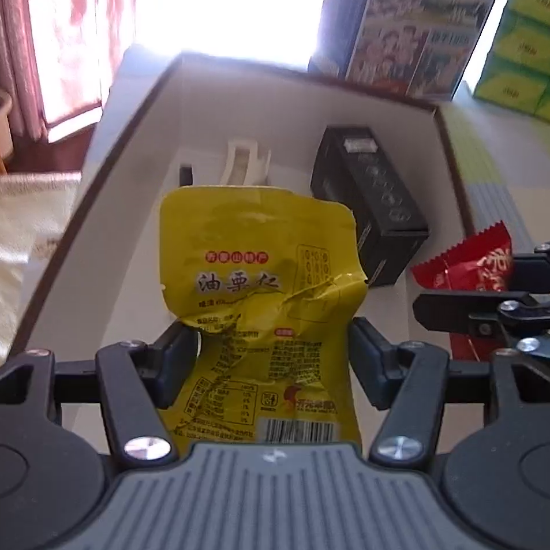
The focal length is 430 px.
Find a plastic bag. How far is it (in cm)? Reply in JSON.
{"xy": [261, 268], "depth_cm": 12.8}
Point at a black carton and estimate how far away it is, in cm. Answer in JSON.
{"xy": [355, 174], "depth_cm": 35.0}
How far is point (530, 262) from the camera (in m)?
0.167
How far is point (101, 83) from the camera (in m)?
1.545
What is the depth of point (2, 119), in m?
1.272
